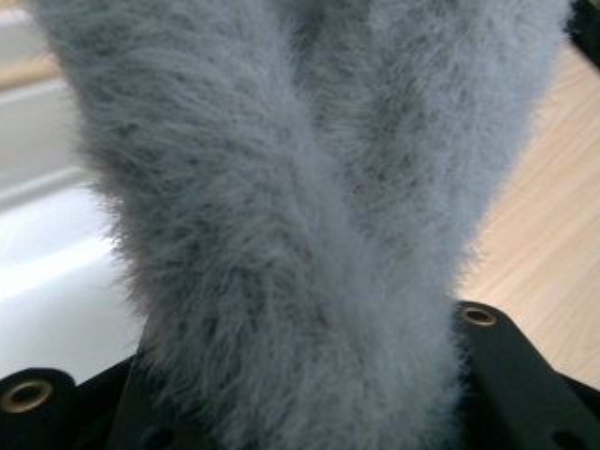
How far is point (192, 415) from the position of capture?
60 millimetres

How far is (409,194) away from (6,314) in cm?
22.1

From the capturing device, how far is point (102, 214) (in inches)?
9.15

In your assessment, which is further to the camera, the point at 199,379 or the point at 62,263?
the point at 62,263

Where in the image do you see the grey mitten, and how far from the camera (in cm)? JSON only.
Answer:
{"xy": [312, 214], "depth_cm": 6.1}

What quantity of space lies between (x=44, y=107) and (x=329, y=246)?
0.206m

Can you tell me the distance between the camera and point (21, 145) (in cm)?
21.2

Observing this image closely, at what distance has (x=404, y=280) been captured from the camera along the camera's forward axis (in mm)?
65

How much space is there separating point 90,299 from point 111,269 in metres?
0.020

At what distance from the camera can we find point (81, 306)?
212 millimetres

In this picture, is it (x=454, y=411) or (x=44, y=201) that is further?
(x=44, y=201)

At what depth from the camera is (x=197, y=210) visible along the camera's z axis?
58mm

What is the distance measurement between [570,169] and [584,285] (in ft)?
0.389

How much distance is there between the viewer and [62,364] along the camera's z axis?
0.659ft

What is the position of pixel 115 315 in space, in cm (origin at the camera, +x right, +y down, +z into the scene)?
(-10.2, 5.0, 21.7)

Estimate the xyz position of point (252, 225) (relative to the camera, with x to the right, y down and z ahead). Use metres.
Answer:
(-0.007, 0.000, 0.059)

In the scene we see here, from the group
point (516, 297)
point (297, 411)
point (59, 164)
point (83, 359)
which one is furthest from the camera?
point (516, 297)

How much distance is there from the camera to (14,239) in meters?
0.211
